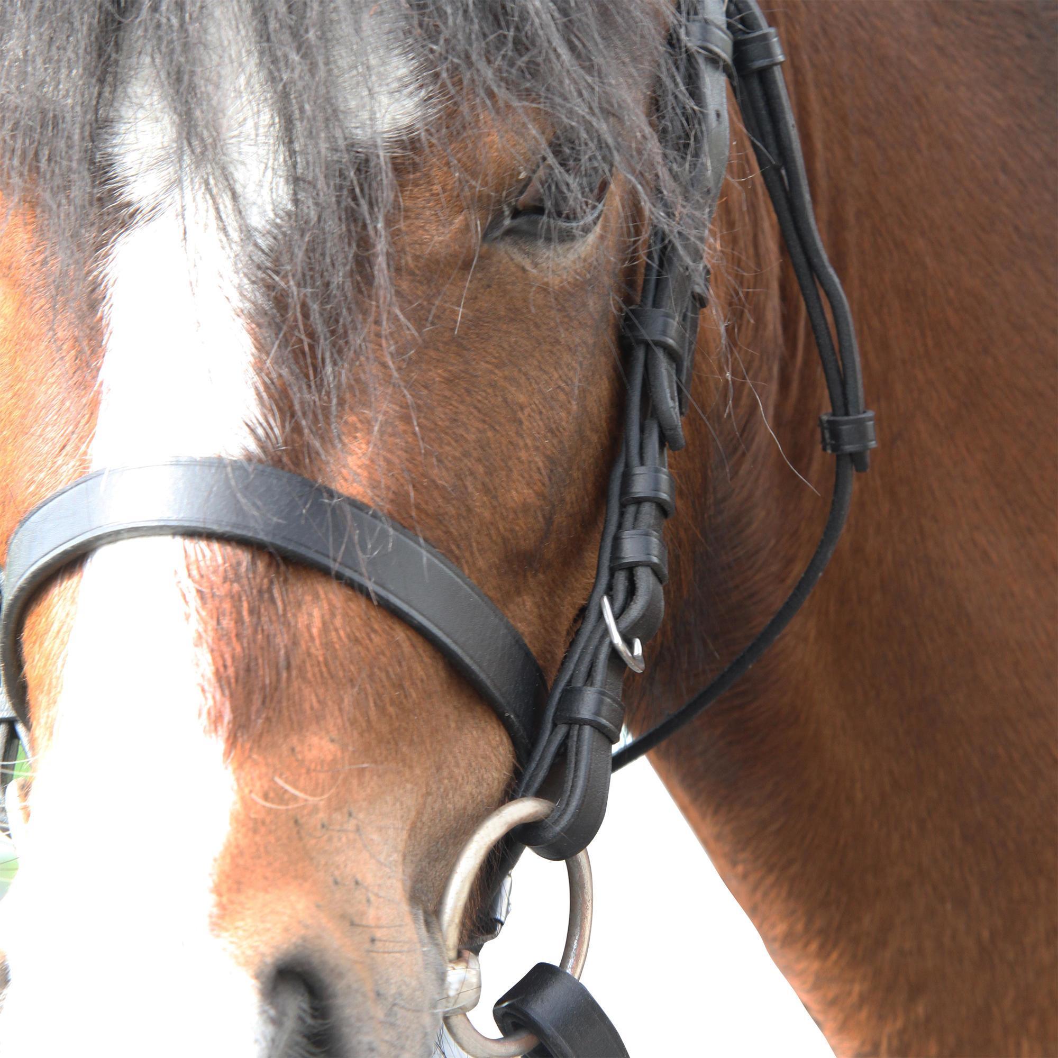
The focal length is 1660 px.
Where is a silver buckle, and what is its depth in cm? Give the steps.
Location: (620, 642)
Edge pixels: (602, 596), (641, 671)
Size in the image = sqrt((641 - 602)^2 + (671 - 596)^2) = 85 px
Actual size: about 2.5 cm
Distance = focal length * actual size / size in the image = 1660 * 2.5 / 85 = 48.8 cm
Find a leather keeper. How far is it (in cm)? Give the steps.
Location: (591, 710)
Edge pixels: (558, 699), (623, 720)
Size in the image = sqrt((623 - 558)^2 + (720 - 699)^2) = 68 px
Actual size: about 2.0 cm
Distance = focal length * actual size / size in the image = 1660 * 2.0 / 68 = 48.8 cm
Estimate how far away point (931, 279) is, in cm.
62.7
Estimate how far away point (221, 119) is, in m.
0.455
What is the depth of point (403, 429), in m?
0.461
